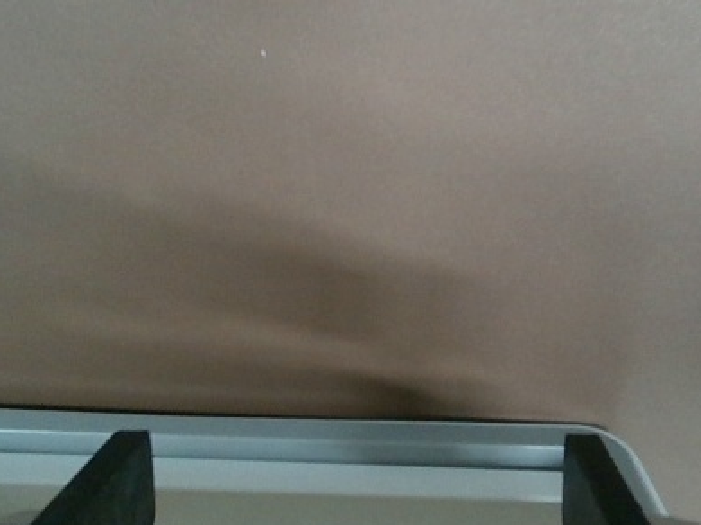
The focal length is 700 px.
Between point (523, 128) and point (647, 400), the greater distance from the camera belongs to point (647, 400).
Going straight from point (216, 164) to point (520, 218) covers 86mm.
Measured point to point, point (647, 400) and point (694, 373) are 17mm apart.
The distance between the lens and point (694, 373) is 213mm.
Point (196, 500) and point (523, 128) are 138mm apart.
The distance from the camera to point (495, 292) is 206mm.
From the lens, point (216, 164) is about 195mm away.
